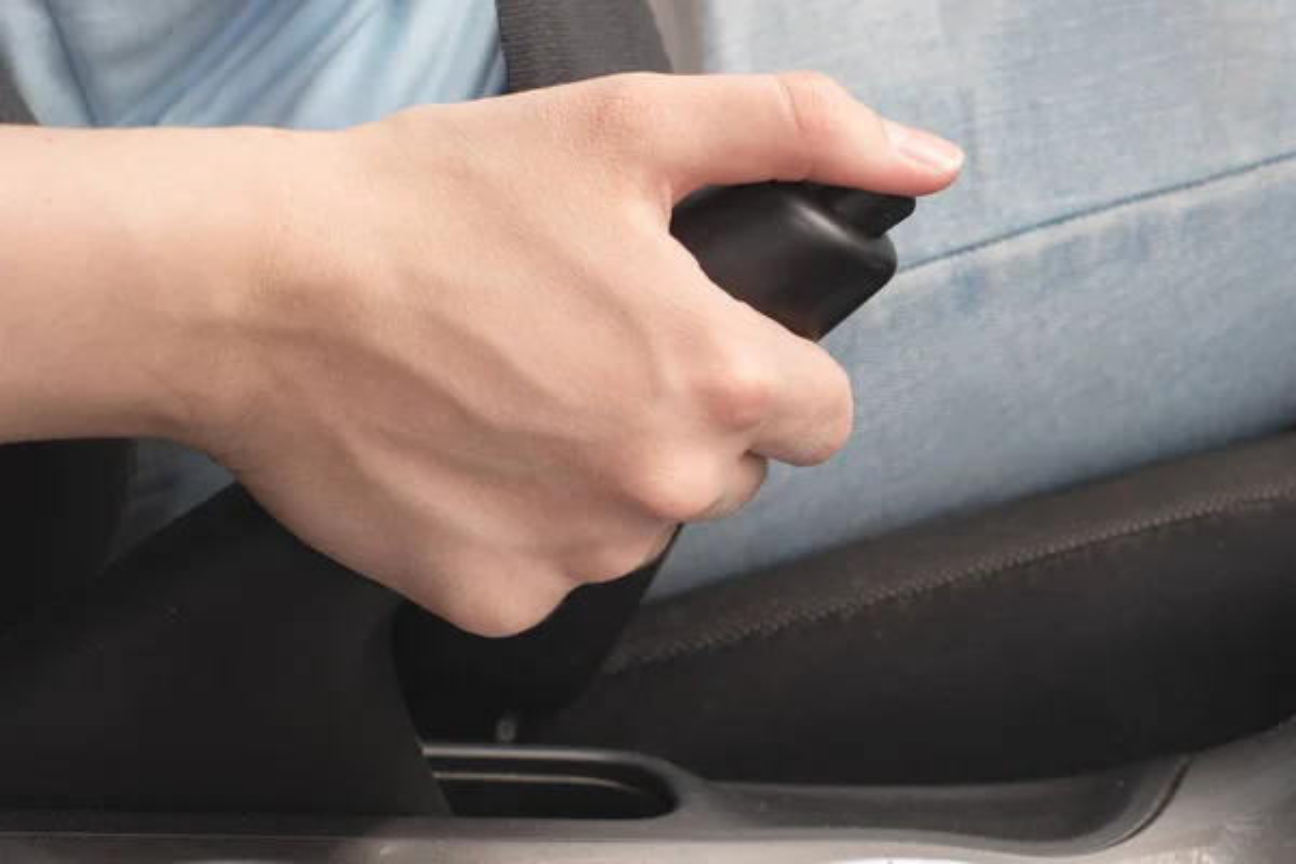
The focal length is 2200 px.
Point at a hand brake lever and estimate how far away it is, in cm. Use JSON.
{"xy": [759, 271], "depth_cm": 41.7}
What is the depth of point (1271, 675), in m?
0.531
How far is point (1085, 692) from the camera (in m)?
0.537
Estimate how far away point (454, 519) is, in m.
0.420
